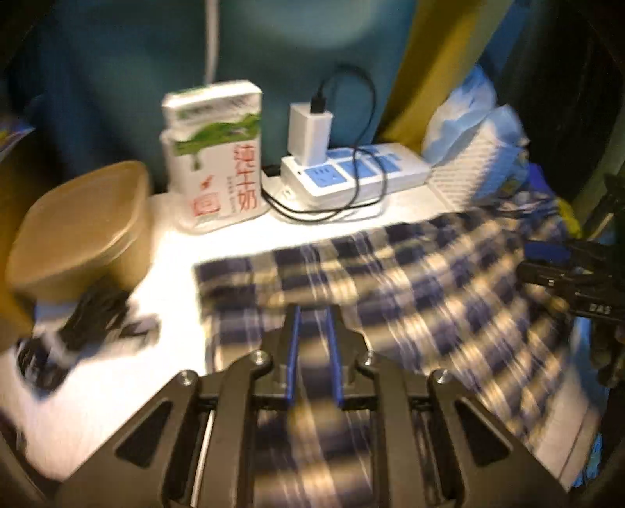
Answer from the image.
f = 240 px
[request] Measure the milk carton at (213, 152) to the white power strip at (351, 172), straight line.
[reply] 0.15 meters
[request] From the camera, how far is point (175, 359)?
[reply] 0.13 meters
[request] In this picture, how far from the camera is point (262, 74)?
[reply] 0.16 meters
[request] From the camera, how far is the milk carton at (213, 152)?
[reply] 0.15 meters
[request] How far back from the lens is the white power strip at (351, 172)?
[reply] 0.24 meters
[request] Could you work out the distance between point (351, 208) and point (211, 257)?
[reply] 0.14 meters
